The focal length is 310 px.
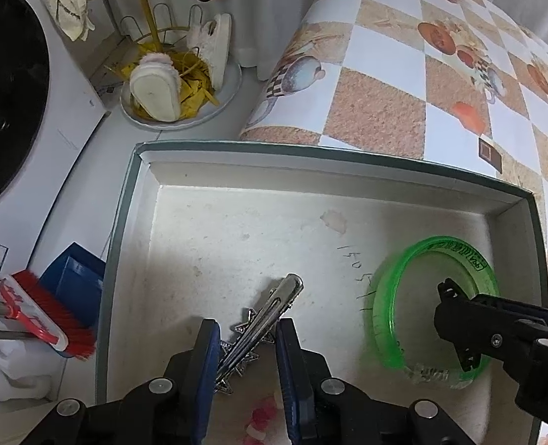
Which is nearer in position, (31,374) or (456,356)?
(456,356)

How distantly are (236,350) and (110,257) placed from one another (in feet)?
0.212

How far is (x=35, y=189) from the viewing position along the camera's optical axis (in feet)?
1.995

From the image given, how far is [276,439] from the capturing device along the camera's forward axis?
11.0 centimetres

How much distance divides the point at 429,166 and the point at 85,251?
0.801m

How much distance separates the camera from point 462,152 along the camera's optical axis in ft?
0.585

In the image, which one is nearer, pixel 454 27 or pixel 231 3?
pixel 454 27

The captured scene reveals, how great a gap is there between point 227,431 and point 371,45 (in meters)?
0.271

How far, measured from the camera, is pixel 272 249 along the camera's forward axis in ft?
0.465

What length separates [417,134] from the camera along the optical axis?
0.178 m

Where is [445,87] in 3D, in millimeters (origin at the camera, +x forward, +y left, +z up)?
(200, -137, 109)

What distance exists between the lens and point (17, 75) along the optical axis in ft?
1.399

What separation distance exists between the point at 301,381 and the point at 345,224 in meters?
0.086

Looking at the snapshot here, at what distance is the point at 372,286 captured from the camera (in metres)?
0.138

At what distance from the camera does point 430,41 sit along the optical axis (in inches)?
8.73

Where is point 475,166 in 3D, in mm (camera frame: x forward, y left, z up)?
(176, -139, 41)

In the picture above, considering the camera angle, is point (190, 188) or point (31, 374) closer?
point (190, 188)

